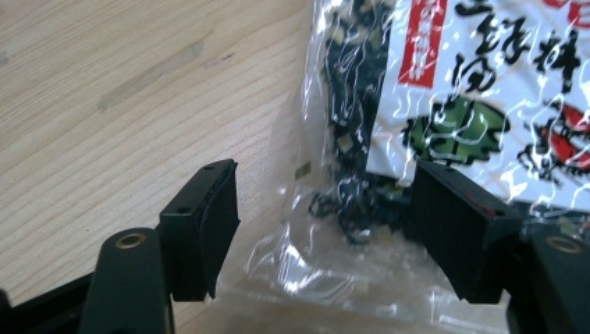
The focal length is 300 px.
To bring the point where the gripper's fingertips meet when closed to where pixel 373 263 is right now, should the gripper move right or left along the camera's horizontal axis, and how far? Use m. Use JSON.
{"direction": "right", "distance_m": 0.021}

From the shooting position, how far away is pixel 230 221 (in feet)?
0.307

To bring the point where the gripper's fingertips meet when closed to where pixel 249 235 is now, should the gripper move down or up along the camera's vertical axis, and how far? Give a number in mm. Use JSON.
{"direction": "down", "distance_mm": 21}

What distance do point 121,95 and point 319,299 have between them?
0.136 meters

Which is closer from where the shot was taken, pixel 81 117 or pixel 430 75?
pixel 430 75

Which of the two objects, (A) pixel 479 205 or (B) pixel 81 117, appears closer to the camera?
(A) pixel 479 205

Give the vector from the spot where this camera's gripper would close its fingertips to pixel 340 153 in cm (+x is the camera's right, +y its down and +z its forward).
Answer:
(0.9, -1.3, 1.0)

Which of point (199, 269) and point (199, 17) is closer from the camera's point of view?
point (199, 269)

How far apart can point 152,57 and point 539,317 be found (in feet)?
0.597

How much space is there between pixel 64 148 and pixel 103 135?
0.019 metres

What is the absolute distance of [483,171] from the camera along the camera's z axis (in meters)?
0.112

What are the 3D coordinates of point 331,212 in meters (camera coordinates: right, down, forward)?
(0.015, 0.018, 0.122)

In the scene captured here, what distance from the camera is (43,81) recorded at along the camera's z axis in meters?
0.157

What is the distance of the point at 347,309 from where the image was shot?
11.4cm

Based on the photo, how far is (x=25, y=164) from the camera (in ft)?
0.460

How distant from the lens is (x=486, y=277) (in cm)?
6.7

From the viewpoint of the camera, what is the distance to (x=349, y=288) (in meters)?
0.116

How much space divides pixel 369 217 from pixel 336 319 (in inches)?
1.58

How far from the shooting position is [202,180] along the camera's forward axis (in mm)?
85

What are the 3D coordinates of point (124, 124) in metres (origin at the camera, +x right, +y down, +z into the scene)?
(-0.083, -0.021, 0.146)

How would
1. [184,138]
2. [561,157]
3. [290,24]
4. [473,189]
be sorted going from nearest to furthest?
[473,189] → [561,157] → [184,138] → [290,24]

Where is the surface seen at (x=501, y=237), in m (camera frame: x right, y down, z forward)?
(0.045, 0.015, 0.065)

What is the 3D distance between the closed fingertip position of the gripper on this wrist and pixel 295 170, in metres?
0.024

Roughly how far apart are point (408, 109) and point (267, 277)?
0.285ft

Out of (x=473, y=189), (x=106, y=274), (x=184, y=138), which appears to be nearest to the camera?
(x=106, y=274)

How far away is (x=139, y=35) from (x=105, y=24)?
24mm

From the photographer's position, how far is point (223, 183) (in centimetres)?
8.7
